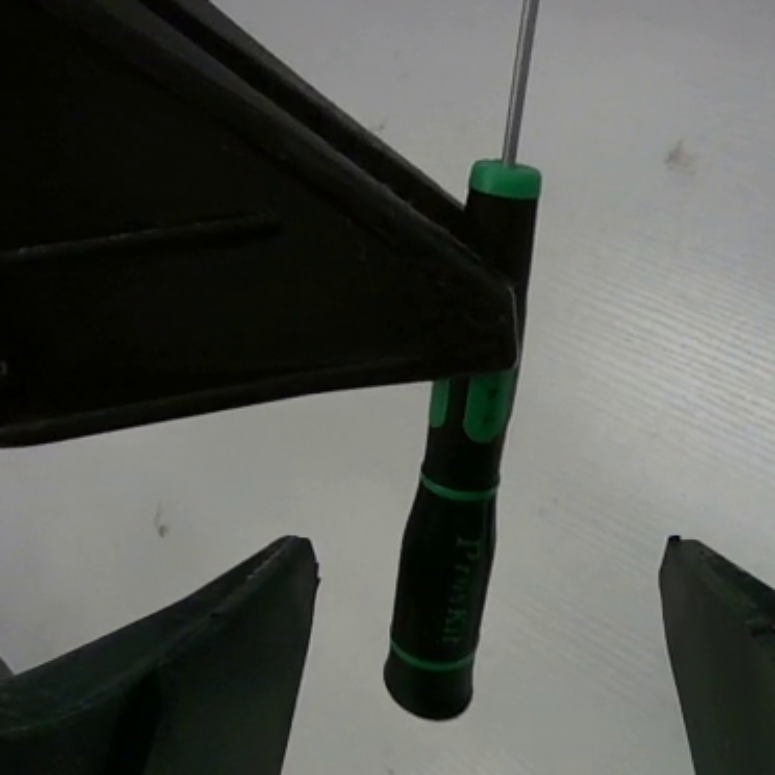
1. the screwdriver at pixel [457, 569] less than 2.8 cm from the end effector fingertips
Yep
